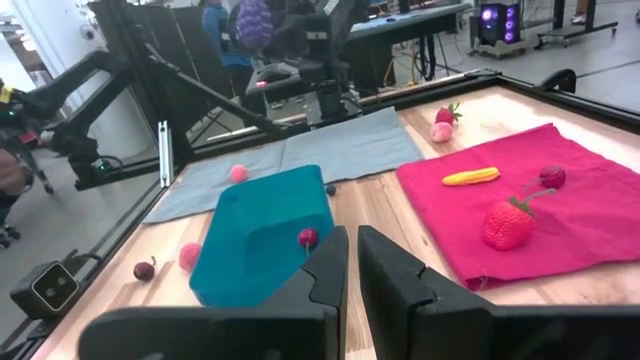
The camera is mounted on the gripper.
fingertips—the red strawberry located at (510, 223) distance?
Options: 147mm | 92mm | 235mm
235mm
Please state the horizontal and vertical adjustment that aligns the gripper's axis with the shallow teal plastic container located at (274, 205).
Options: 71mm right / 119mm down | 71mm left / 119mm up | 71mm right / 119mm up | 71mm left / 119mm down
71mm left / 119mm down
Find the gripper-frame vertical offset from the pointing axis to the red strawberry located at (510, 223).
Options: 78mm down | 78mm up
78mm down
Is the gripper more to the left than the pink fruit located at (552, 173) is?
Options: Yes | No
Yes
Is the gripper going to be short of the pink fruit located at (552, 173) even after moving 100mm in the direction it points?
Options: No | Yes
Yes
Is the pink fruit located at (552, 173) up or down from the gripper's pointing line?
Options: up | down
down
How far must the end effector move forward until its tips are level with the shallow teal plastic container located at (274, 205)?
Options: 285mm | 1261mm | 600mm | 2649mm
285mm
